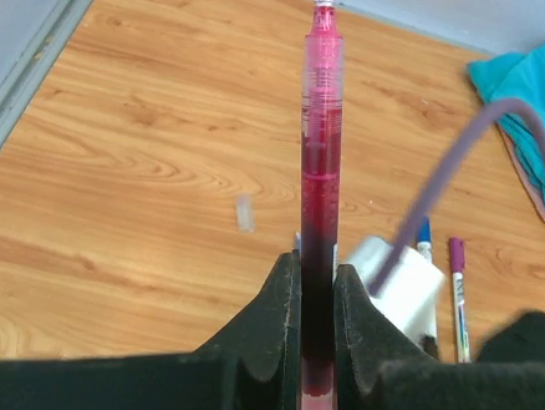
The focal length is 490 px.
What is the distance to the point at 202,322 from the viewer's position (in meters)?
0.424

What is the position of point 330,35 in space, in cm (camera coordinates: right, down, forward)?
(1.3, -3.7, 10.7)

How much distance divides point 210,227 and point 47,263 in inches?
5.54

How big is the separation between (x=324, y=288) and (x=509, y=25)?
2.332 ft

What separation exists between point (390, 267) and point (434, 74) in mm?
490

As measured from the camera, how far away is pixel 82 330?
15.97 inches

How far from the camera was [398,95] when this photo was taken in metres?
0.614

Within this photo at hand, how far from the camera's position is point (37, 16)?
581 millimetres

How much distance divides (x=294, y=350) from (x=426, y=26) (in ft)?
2.348

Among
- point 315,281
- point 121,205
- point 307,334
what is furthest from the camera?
point 121,205

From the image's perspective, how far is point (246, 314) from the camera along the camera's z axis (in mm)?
98

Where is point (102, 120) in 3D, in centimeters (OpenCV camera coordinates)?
(-17.1, -8.6, 51.3)

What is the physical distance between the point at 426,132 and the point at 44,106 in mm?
425

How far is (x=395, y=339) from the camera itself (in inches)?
3.33

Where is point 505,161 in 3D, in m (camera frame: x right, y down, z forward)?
(0.295, -0.055, 0.588)

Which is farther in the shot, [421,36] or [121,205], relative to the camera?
[421,36]

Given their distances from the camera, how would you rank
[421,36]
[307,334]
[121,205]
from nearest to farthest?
[307,334]
[121,205]
[421,36]

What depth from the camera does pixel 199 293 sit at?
43.7 cm

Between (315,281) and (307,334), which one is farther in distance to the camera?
(315,281)

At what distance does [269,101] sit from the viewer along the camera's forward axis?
567 millimetres

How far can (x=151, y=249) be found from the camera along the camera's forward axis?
1.478 ft

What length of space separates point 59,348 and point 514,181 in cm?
51.7

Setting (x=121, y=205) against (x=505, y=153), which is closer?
(x=121, y=205)
